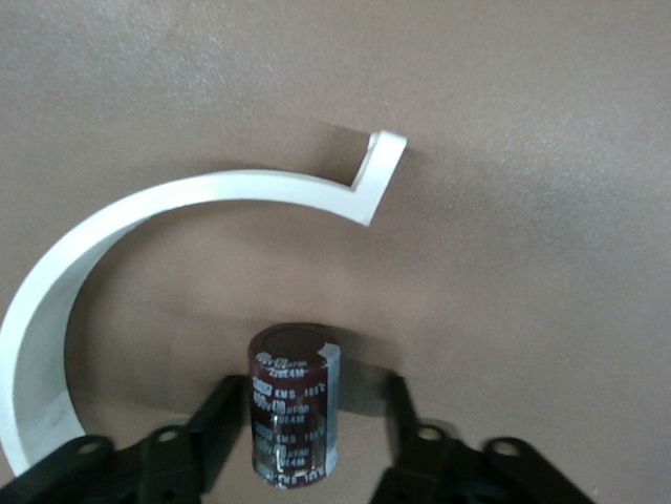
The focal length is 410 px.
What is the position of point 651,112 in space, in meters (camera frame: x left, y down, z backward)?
(-0.100, -0.046, -0.129)

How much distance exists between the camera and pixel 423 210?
0.135 meters

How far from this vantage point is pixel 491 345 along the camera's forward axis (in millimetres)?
152

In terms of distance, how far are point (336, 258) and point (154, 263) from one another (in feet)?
0.202

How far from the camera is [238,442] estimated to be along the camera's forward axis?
161 mm

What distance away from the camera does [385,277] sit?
5.59 inches

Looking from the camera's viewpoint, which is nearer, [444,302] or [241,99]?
[241,99]

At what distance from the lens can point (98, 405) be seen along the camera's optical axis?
153 millimetres

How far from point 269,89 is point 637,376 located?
0.567 feet

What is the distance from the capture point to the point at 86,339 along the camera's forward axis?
5.67 inches

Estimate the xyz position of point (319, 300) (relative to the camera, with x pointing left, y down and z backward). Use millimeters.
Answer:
(7, 16, -144)

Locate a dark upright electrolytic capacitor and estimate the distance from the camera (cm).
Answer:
(294, 415), 12.4 cm

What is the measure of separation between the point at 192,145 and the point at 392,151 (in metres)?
0.064

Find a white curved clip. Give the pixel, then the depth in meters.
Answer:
[210,194], 0.108 meters

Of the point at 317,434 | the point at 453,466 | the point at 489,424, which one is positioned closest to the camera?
the point at 453,466

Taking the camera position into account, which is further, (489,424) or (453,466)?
(489,424)

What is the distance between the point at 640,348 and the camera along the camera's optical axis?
15.4 centimetres

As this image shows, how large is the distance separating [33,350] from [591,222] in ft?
0.614

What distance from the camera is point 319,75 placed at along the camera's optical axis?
0.401 ft
